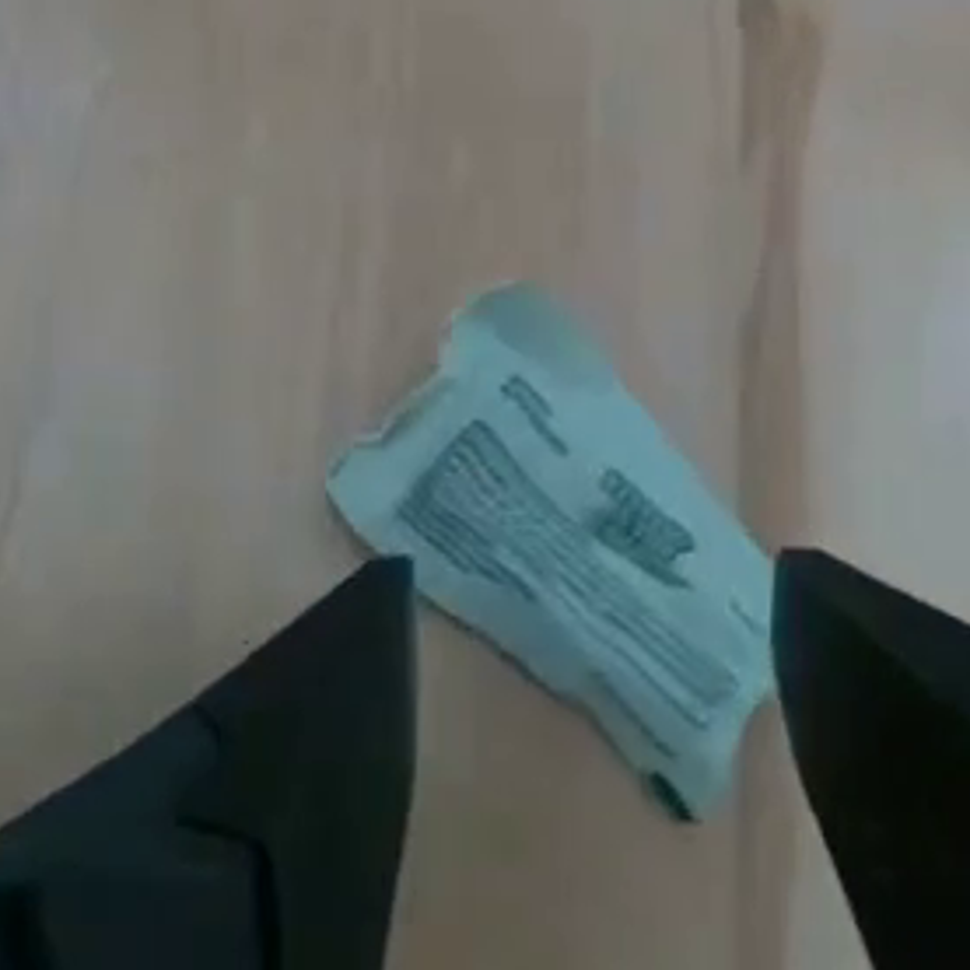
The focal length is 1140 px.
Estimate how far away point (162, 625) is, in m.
0.110
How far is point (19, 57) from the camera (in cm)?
12.2
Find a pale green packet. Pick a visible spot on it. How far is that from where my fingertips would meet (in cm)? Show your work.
Where the fingertips would meet: pixel (587, 588), depth ≈ 11.0 cm
Pale green packet: pixel (516, 481), depth ≈ 12.5 cm
Forward = object depth - fingertip depth = 12.5 - 11.0 = 1.5 cm
Right of the fingertips ≈ -0.6 cm
Down from the fingertips ≈ -0.9 cm
Straight-line distance = √(forward² + right² + down²) = √(1.5² + (-0.6)² + (-0.9)²) = 1.8 cm
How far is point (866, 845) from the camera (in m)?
0.087
